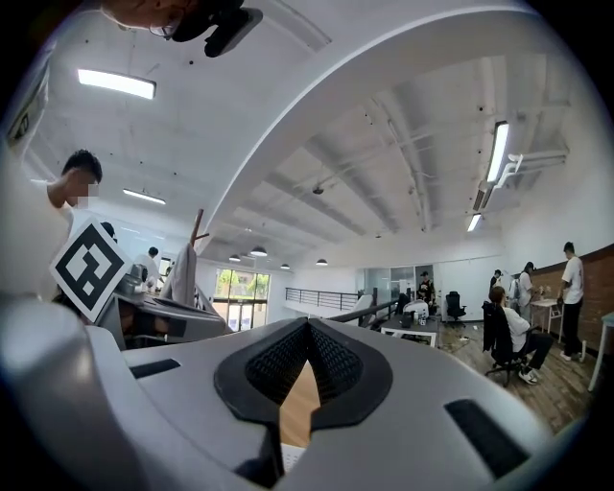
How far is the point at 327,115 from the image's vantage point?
601mm

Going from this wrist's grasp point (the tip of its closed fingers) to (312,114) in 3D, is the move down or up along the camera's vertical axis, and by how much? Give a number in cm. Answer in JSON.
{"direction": "up", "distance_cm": 75.1}

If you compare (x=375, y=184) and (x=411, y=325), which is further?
(x=375, y=184)

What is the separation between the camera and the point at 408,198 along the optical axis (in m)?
3.29

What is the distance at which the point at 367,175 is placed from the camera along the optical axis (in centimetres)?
279.2

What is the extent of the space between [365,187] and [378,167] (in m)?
0.69

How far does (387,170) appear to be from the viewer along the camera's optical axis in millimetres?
2534

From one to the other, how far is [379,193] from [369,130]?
180.3cm

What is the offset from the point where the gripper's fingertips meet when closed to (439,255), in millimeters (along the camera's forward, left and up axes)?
(3960, -4610, -246)

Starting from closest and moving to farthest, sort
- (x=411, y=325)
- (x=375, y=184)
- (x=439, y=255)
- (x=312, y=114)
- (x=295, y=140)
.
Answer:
(x=312, y=114) → (x=295, y=140) → (x=411, y=325) → (x=375, y=184) → (x=439, y=255)

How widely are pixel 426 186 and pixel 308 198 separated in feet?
9.77

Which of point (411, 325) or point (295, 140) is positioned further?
point (411, 325)

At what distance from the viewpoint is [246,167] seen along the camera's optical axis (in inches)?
38.66

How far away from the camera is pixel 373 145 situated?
2011mm

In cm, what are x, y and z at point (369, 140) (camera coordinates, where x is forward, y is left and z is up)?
(193.8, -98.4, 174.5)

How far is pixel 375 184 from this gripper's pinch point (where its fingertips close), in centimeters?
361.6

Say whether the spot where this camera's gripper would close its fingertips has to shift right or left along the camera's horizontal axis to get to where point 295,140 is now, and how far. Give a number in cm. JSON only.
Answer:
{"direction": "left", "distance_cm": 7.7}

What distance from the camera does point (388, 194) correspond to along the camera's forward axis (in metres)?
3.28

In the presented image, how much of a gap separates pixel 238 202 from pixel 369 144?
7.372 ft

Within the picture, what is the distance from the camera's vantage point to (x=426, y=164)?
2089 millimetres

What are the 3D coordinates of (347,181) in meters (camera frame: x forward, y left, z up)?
(2.922, -0.831, 1.426)

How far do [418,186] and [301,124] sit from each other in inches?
125.42

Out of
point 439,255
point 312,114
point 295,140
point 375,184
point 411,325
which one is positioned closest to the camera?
point 312,114

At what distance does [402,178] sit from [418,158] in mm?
669

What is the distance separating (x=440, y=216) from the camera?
142.69 inches

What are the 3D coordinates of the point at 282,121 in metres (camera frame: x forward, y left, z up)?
(0.637, 0.149, 0.693)

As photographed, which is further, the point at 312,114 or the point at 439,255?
the point at 439,255
